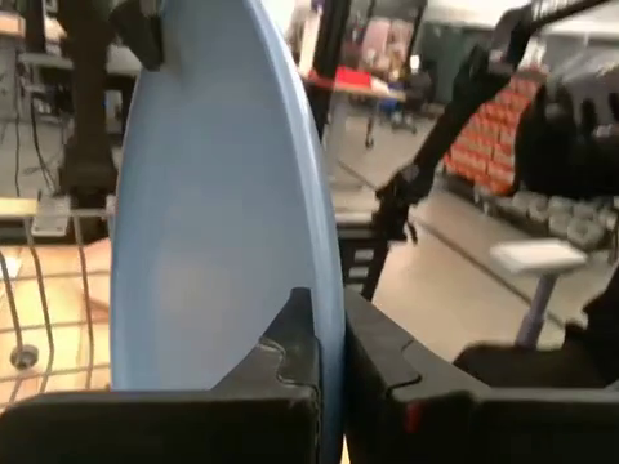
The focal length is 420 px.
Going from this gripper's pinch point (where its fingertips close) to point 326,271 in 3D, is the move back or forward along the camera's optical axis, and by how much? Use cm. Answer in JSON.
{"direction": "back", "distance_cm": 2.6}

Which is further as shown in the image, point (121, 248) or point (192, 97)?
point (121, 248)

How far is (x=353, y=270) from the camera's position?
97.3cm

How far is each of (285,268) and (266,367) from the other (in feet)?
0.18

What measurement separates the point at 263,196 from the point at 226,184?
0.03 metres

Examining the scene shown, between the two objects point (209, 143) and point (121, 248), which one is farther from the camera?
point (121, 248)

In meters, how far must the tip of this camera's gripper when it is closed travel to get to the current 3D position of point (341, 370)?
0.03

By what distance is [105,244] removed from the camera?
2.272 feet

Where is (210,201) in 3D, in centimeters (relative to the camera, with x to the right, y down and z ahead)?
(-3.8, -1.2, 16.1)

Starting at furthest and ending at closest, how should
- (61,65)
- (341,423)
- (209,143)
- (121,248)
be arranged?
1. (61,65)
2. (121,248)
3. (209,143)
4. (341,423)

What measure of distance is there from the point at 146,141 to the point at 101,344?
1.248 ft

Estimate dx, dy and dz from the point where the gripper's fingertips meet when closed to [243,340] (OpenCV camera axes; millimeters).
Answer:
(-26, 16, 29)

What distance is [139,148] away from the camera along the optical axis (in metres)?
0.22

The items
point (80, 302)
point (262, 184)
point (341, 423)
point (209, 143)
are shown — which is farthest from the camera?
point (80, 302)

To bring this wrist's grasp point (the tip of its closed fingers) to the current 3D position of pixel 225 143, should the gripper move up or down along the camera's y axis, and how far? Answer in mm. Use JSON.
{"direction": "up", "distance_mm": 52}

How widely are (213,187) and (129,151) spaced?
3.81 inches

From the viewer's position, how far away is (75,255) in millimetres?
658

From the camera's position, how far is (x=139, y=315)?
209 millimetres

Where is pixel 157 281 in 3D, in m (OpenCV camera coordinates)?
(-0.075, 0.024, 0.201)

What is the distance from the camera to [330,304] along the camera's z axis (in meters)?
0.08

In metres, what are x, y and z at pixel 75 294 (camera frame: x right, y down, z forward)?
(-0.334, 0.089, 0.575)

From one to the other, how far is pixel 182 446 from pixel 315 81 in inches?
28.86

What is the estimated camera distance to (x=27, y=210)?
73.8 cm

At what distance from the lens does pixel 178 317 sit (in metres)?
0.18

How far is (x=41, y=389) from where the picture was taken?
1.384 feet

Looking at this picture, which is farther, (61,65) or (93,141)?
(61,65)
